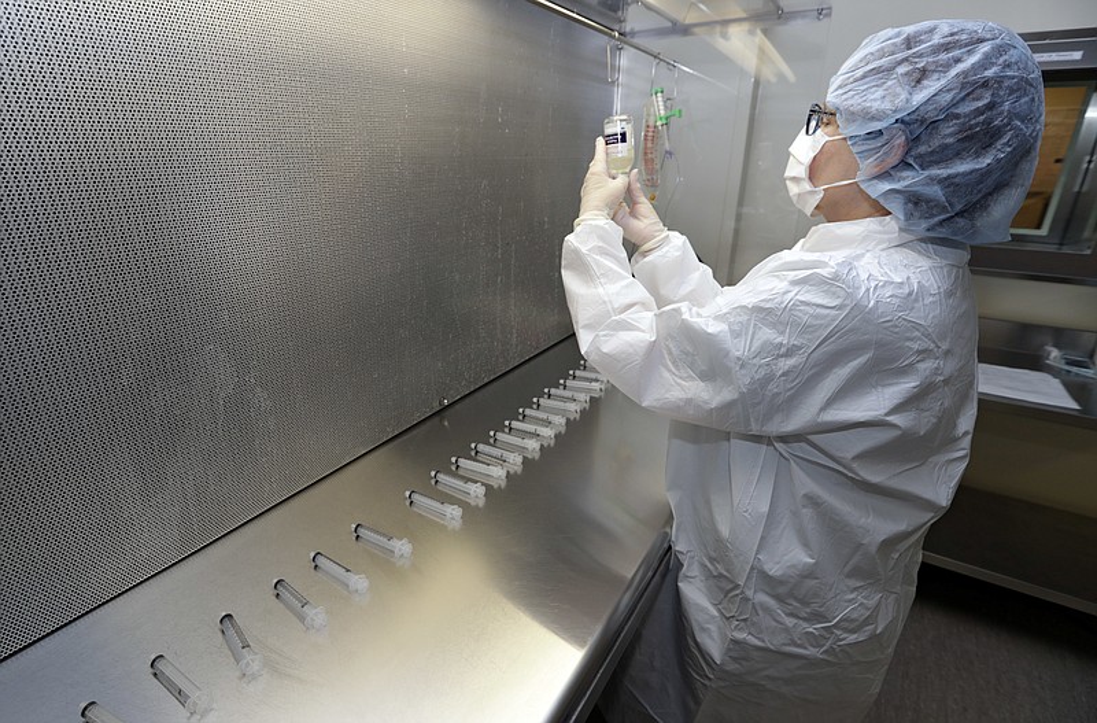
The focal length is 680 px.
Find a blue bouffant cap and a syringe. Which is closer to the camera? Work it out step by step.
Blue bouffant cap: pixel (942, 125), depth ≈ 85.0 cm
Syringe: pixel (240, 648), depth ≈ 75.4 cm
Comparison: 75.4 < 85.0
Answer: syringe
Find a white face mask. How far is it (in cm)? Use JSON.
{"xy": [801, 168], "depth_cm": 101.8}
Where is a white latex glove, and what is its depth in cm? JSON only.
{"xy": [599, 188], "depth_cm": 106.3}
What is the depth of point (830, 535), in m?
0.93
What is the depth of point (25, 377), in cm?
71.0
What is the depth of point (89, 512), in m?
0.78
